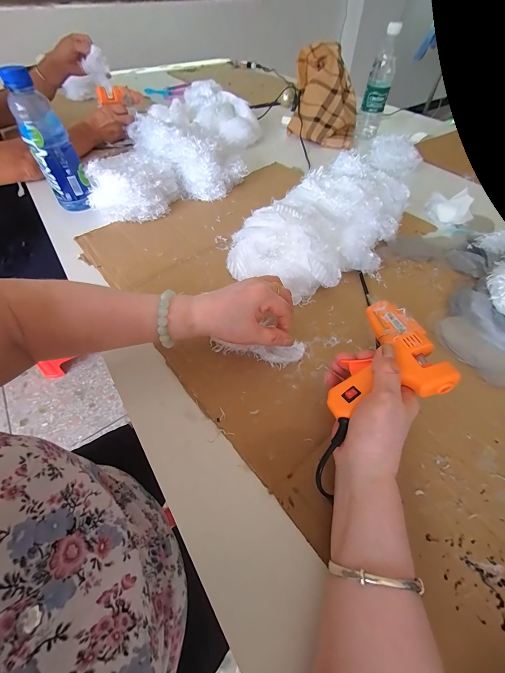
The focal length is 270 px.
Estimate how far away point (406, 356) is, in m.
0.27
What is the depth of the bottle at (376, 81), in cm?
73.6
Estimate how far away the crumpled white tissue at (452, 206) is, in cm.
53.1
